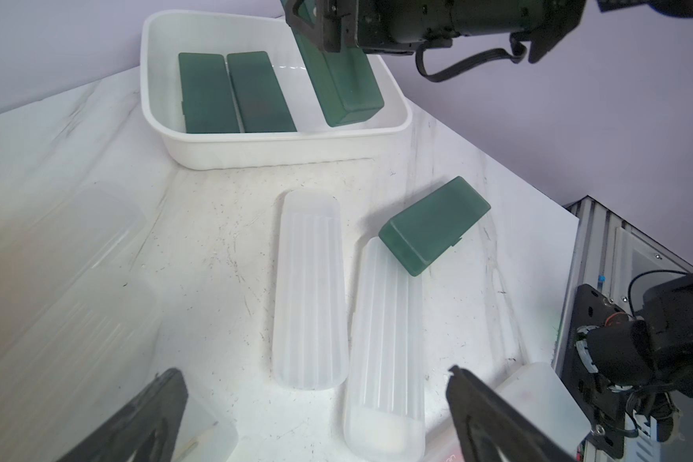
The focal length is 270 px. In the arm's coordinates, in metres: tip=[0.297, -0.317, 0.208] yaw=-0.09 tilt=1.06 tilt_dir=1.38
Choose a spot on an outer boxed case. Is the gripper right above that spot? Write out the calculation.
Outer boxed case: at (204, 94)
Spot straight below the gripper: (283, 406)
Gap right in the image ≈ -0.145 m
Gap up in the image ≈ 0.355 m
Image right, in the arm's axes = (cos(yaw), sin(yaw)) = (cos(-0.09), sin(-0.09)) = (0.996, -0.090)
Image up, in the arm's axes = (-sin(yaw), cos(yaw)) = (0.090, 0.996)
Move = gap right × image right + gap up × image up = -0.145 × (0.996, -0.090) + 0.355 × (0.090, 0.996) = (-0.112, 0.367) m
Goal = tip + move = (0.297, -0.317) + (-0.112, 0.367) = (0.185, 0.050) m
Distance to move = √((-0.112)² + 0.367²) = 0.384 m
Lined up (within 0.02 m)? 0.384 ≥ 0.02, so no
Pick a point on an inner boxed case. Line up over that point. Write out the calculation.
Inner boxed case: at (260, 94)
Spot straight below the gripper: (283, 406)
Gap right in the image ≈ -0.067 m
Gap up in the image ≈ 0.377 m
Image right, in the arm's axes = (cos(yaw), sin(yaw)) = (cos(-0.09), sin(-0.09)) = (0.996, -0.090)
Image up, in the arm's axes = (-sin(yaw), cos(yaw)) = (0.090, 0.996)
Move = gap right × image right + gap up × image up = -0.067 × (0.996, -0.090) + 0.377 × (0.090, 0.996) = (-0.033, 0.382) m
Goal = tip + move = (0.297, -0.317) + (-0.033, 0.382) = (0.264, 0.065) m
Distance to move = √((-0.033)² + 0.382²) = 0.383 m
Lined up before the move (within 0.02 m)? 0.383 ≥ 0.02, so no
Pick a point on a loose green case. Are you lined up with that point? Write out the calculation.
Loose green case: at (434, 223)
Spot straight below the gripper: (283, 406)
Gap right in the image ≈ 0.176 m
Gap up in the image ≈ 0.189 m
Image right, in the arm's axes = (cos(yaw), sin(yaw)) = (cos(-0.09), sin(-0.09)) = (0.996, -0.090)
Image up, in the arm's axes = (-sin(yaw), cos(yaw)) = (0.090, 0.996)
Move = gap right × image right + gap up × image up = 0.176 × (0.996, -0.090) + 0.189 × (0.090, 0.996) = (0.192, 0.172) m
Goal = tip + move = (0.297, -0.317) + (0.192, 0.172) = (0.489, -0.145) m
Distance to move = √(0.192² + 0.172²) = 0.258 m
Lined up (within 0.02 m)? 0.258 ≥ 0.02, so no
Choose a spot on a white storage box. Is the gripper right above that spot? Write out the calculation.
White storage box: at (276, 143)
Spot straight below the gripper: (283, 406)
Gap right in the image ≈ -0.034 m
Gap up in the image ≈ 0.265 m
Image right, in the arm's axes = (cos(yaw), sin(yaw)) = (cos(-0.09), sin(-0.09)) = (0.996, -0.090)
Image up, in the arm's axes = (-sin(yaw), cos(yaw)) = (0.090, 0.996)
Move = gap right × image right + gap up × image up = -0.034 × (0.996, -0.090) + 0.265 × (0.090, 0.996) = (-0.010, 0.267) m
Goal = tip + move = (0.297, -0.317) + (-0.010, 0.267) = (0.287, -0.050) m
Distance to move = √((-0.010)² + 0.267²) = 0.267 m
Lined up (within 0.02 m)? 0.267 ≥ 0.02, so no
